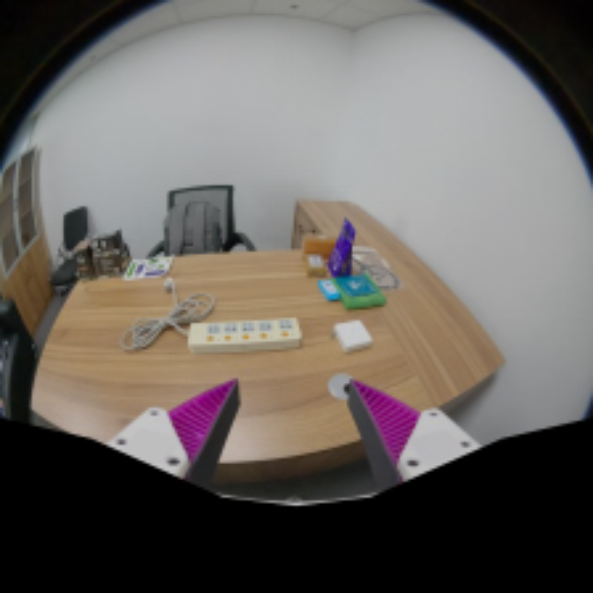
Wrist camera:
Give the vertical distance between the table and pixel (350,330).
around 2.2 centimetres

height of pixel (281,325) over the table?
around 3.2 centimetres

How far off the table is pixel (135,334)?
around 1.8 centimetres

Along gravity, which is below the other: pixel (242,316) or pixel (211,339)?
pixel (242,316)

